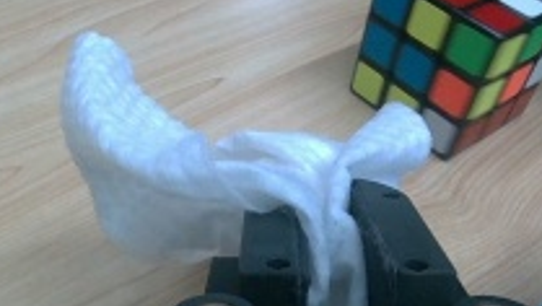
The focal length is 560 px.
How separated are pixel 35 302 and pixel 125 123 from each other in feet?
0.240

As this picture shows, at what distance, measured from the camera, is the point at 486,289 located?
0.591 ft

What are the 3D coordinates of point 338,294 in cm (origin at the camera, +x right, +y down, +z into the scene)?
(1.1, 2.4, 9.2)

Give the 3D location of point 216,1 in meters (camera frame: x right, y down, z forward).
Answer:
(-0.028, -0.077, 0.297)

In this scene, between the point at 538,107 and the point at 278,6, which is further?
the point at 278,6

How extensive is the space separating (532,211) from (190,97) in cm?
14.1

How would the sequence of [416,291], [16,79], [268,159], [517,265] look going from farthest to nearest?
[16,79] → [517,265] → [268,159] → [416,291]

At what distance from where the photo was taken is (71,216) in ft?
0.608

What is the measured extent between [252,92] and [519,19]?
4.18 inches

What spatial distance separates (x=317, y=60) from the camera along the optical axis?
268 mm

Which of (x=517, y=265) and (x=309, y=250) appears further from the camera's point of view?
(x=517, y=265)

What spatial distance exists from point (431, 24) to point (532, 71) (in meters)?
0.049

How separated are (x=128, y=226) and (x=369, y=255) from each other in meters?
0.068

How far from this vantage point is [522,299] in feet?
0.585

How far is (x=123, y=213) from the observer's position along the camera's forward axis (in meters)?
0.131

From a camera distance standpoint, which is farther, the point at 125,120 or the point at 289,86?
the point at 289,86

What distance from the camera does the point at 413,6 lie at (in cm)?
20.8

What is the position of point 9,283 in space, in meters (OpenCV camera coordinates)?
(-0.078, 0.039, 0.164)

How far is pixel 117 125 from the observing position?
12.1 cm

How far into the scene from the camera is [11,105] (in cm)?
22.2

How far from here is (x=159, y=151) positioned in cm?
11.4

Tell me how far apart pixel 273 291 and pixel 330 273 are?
17 millimetres

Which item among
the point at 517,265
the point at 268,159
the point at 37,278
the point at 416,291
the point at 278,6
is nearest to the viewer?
the point at 416,291
